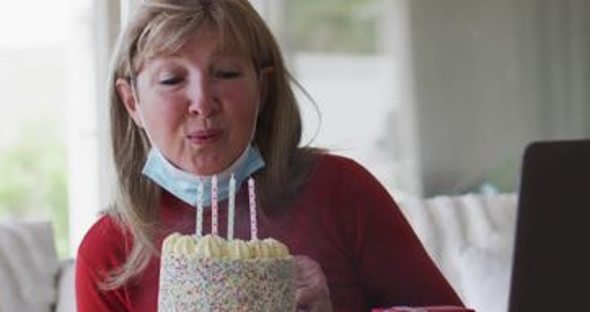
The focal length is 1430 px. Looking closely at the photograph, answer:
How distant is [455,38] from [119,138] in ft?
5.54

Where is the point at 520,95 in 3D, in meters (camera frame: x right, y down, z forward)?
(0.55, -0.15, 3.45)

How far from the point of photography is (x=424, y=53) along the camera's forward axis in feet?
11.1

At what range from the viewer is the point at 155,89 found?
5.53 ft

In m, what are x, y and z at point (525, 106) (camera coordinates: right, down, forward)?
(0.56, -0.12, 3.46)

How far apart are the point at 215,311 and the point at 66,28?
12.2ft

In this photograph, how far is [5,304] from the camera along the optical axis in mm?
2813

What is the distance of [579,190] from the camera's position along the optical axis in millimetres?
1152

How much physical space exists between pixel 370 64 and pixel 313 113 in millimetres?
193

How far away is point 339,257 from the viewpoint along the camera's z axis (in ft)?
6.23

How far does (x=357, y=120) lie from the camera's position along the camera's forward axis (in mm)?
3355

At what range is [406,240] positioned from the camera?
191cm

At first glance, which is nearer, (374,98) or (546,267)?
(546,267)

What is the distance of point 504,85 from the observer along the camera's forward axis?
3.44 metres

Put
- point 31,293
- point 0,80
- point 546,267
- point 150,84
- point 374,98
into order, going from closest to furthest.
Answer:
point 546,267 → point 150,84 → point 31,293 → point 374,98 → point 0,80

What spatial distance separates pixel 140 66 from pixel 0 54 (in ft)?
11.2

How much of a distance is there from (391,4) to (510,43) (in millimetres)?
312

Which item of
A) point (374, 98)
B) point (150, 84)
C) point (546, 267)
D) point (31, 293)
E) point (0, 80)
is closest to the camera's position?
point (546, 267)

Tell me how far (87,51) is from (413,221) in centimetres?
104

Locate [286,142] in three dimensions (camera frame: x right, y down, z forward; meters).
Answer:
(-0.01, -0.02, 1.86)

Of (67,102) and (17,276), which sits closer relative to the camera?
(17,276)

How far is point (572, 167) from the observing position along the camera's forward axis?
3.74ft
